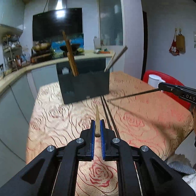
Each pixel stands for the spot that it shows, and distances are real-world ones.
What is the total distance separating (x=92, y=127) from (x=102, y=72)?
0.296 meters

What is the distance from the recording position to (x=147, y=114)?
0.304 m

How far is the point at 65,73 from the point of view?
0.308 meters

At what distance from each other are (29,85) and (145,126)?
4.295 ft

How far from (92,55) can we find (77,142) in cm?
120.5

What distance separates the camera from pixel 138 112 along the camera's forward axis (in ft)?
1.045

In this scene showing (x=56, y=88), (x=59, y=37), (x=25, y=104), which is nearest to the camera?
(x=56, y=88)

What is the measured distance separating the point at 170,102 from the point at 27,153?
23.80 inches

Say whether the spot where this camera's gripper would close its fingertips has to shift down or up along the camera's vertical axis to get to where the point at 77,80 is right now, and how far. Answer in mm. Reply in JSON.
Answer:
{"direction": "up", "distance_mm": 103}

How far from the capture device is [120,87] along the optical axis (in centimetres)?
48.9

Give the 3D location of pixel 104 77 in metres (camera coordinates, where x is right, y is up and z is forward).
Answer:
(0.028, 0.086, 0.380)

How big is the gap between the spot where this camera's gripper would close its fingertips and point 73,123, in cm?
17.3

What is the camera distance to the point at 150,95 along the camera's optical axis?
416 millimetres

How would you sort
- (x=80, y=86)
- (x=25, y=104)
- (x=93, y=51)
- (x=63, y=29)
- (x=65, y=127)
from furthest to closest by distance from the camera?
1. (x=93, y=51)
2. (x=63, y=29)
3. (x=25, y=104)
4. (x=80, y=86)
5. (x=65, y=127)

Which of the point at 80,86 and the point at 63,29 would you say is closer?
the point at 80,86

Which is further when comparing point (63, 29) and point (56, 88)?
point (63, 29)

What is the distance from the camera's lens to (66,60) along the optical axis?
103.5cm

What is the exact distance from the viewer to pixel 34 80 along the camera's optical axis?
98.6 centimetres

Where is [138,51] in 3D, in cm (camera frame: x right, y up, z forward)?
(50.4, 58.1, 98.8)

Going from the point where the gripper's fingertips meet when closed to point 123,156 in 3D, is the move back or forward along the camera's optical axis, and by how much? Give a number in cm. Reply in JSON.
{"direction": "back", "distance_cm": 7.2}

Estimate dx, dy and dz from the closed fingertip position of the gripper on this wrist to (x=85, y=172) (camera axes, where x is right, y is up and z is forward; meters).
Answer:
(-0.024, -0.121, 0.022)

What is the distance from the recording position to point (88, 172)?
152 millimetres

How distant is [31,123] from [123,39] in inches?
44.35

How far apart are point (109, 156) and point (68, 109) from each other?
30.4cm

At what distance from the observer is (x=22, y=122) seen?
647mm

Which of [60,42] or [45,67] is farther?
[60,42]

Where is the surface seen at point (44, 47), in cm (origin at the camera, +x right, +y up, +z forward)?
(-72.9, 70.0, 99.1)
